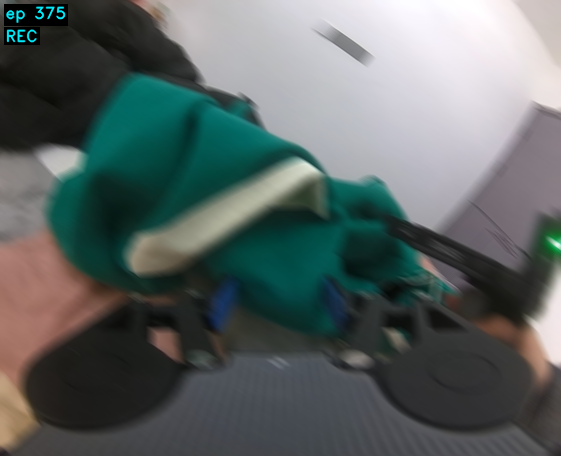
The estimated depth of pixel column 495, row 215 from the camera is 135 centimetres.
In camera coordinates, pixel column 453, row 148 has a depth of 153 centimetres.
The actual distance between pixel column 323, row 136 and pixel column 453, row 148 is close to 96 centimetres.
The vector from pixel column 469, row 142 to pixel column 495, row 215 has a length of 55 centimetres.
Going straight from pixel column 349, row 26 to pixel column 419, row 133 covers 84 centimetres.
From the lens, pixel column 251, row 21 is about 130 centimetres away.
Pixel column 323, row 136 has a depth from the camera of 163 centimetres.
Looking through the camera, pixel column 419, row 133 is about 153 centimetres away.
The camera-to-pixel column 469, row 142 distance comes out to 148 centimetres.
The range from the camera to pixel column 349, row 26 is 126 centimetres.
